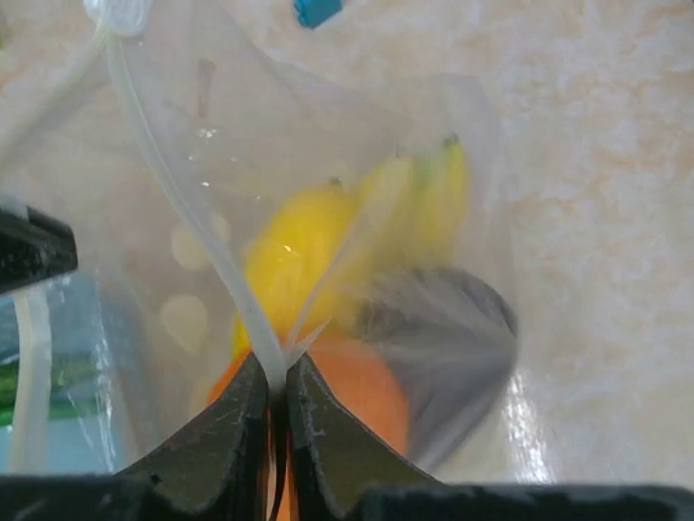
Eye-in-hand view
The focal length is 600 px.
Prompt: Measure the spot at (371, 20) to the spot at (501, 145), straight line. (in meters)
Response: About 0.140 m apart.

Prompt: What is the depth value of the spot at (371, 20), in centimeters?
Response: The depth is 46.2 cm.

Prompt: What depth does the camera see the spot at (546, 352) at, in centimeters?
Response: Maybe 39.2 cm.

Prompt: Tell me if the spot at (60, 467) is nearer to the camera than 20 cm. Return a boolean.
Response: false

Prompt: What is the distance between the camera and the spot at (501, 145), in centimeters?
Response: 42.8 cm.

